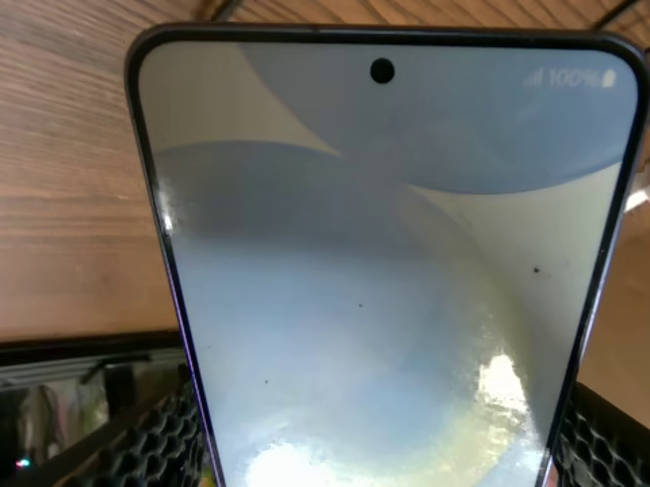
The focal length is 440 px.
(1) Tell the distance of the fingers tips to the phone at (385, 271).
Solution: 1.4 inches.
